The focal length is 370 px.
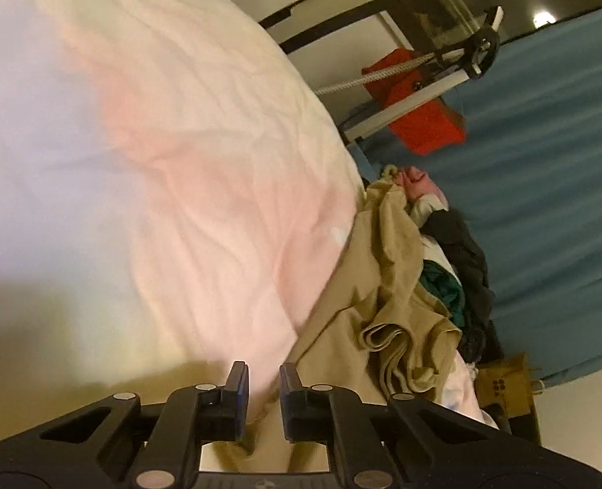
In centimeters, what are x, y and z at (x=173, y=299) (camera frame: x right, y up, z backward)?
(-6.8, -2.9, -18.7)

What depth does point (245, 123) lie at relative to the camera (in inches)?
13.13

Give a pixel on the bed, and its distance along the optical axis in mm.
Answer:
[12,159], 137 mm

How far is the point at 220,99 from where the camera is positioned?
31.9cm

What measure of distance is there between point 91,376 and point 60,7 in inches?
10.55

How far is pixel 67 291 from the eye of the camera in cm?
13.8

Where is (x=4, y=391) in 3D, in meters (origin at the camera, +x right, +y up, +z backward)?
(-0.109, -0.052, -0.095)

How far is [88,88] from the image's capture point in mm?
196

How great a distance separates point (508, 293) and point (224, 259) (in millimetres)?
1640

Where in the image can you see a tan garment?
(388, 313)

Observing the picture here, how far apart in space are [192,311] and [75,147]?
4.52 inches

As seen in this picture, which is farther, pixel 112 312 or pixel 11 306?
pixel 112 312

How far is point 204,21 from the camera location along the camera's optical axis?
36.2cm

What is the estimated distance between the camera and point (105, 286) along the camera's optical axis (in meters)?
0.156

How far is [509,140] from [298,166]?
1.260 meters

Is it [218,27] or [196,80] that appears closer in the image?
[196,80]

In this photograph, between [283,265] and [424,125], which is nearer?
[283,265]

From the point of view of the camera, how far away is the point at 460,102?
1.257m

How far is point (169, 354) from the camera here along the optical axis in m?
0.169
